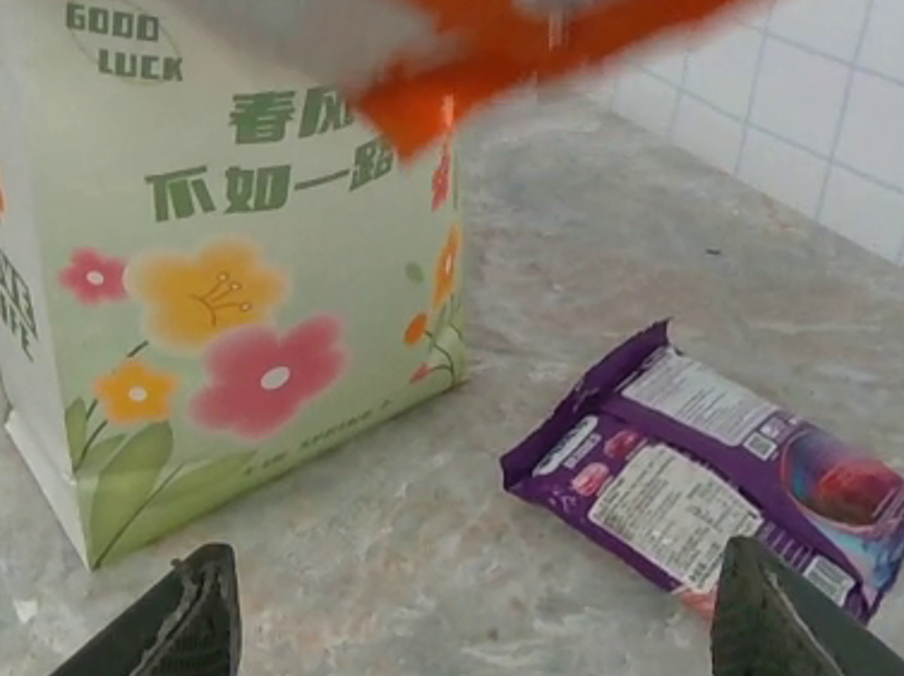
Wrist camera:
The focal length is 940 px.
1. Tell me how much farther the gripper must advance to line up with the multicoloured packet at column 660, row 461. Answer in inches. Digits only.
10.3
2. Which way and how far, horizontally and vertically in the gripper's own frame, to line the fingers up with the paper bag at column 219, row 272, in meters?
left 0.088, down 0.076
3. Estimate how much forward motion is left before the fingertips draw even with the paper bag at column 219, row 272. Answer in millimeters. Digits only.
216
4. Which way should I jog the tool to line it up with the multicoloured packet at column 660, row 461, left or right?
right
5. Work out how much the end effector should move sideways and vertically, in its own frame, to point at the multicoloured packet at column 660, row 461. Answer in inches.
right 3.3, down 7.6
